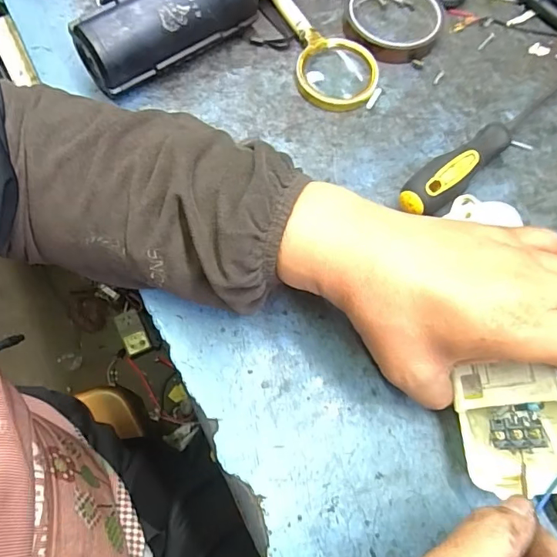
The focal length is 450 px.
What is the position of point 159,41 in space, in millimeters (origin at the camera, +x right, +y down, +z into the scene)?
(-95, -187, 363)

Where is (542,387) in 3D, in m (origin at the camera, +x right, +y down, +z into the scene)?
(0.141, 0.059, 0.248)

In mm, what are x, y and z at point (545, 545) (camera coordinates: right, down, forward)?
(125, 126, 215)

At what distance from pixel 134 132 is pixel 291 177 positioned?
96 mm

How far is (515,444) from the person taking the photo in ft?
0.822

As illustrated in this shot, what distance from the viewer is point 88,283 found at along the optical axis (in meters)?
1.162

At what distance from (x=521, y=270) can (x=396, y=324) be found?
65mm

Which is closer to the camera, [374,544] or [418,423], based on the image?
[374,544]

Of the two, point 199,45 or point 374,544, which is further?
point 199,45

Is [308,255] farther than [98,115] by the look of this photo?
No

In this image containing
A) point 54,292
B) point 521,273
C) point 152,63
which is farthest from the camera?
point 54,292

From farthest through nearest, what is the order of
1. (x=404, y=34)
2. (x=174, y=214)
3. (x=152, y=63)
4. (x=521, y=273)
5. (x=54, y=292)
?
(x=54, y=292), (x=404, y=34), (x=152, y=63), (x=174, y=214), (x=521, y=273)

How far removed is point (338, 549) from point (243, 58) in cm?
39.1

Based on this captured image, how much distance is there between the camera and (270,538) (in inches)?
10.14

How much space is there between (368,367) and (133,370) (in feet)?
3.008

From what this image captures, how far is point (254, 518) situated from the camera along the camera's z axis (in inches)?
10.39

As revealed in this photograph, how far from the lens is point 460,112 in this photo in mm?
403

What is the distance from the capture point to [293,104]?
1.293ft

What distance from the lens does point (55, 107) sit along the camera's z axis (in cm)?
26.8

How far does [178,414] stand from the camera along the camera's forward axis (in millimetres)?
1051

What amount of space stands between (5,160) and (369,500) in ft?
0.940

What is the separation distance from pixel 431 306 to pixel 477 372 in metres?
0.072

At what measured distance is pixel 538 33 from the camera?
1.458ft
